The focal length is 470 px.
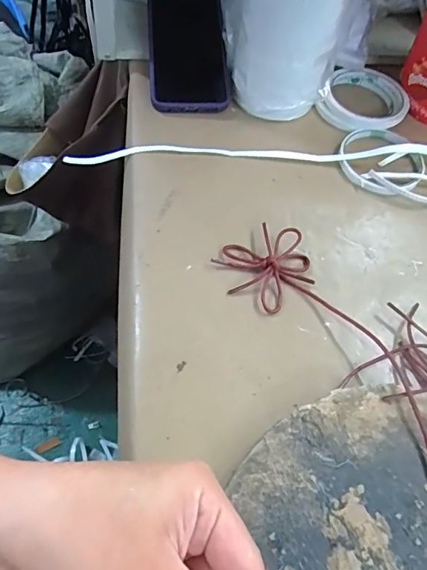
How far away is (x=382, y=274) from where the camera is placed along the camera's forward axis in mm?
390

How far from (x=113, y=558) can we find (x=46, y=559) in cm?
2.3

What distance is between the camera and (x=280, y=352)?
34.7 cm

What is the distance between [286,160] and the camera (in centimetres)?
44.1

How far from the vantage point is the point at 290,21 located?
38.9cm

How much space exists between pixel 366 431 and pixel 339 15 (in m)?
0.330

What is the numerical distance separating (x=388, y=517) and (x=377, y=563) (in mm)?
27

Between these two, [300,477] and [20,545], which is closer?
[20,545]

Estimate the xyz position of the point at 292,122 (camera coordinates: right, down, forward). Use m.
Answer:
(0.081, -0.165, 0.482)

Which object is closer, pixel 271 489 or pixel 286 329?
pixel 271 489

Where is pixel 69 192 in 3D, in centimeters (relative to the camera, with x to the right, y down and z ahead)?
(-19.6, -12.6, 63.9)

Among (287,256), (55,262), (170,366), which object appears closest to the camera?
(170,366)

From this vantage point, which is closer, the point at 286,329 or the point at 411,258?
the point at 286,329

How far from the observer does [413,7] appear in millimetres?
550

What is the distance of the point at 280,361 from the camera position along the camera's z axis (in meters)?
0.343

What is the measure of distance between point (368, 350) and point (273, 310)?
7.6 cm

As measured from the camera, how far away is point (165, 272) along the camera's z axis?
0.371 metres

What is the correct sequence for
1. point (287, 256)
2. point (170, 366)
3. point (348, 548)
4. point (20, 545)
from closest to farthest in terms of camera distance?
point (20, 545) → point (348, 548) → point (170, 366) → point (287, 256)

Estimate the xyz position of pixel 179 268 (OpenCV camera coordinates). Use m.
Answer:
(-0.027, -0.013, 0.373)

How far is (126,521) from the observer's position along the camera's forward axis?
0.173m

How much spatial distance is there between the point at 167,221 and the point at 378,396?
0.211m

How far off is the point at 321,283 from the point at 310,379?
0.082m

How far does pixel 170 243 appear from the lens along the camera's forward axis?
1.257 ft
